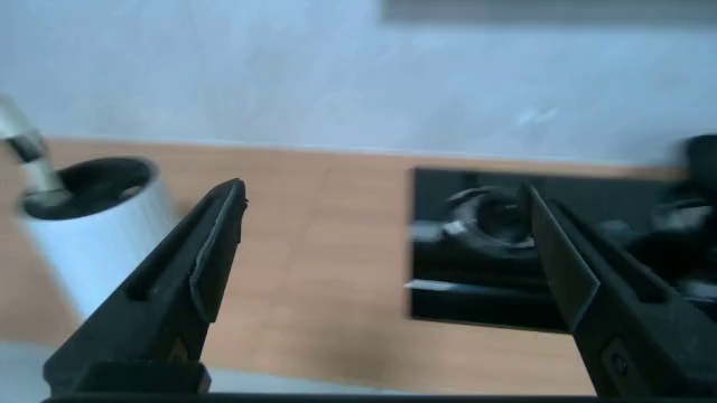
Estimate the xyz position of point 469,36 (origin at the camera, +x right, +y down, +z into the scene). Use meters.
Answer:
(0.227, -0.327, 0.728)

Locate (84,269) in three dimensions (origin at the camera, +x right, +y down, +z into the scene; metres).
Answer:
(-0.292, 0.075, 0.391)

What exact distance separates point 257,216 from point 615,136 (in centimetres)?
80.0

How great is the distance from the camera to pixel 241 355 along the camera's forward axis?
46.1 cm

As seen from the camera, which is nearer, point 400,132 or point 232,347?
point 232,347

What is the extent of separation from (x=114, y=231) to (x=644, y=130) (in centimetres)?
100.4

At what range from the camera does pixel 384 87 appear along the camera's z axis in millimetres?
816

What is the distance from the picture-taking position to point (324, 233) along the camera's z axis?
65.2 cm

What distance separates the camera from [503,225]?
0.65 meters

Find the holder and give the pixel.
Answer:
(96, 228)

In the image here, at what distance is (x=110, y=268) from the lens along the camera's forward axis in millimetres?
410

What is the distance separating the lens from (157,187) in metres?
0.45

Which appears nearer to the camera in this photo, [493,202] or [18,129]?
[18,129]

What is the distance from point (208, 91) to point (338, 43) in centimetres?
34.6

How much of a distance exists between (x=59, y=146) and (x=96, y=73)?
23.6 centimetres

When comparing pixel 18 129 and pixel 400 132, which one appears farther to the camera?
pixel 400 132

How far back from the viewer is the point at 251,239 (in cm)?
64.3

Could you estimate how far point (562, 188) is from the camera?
2.457 ft

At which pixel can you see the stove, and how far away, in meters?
(527,263), 0.581 meters
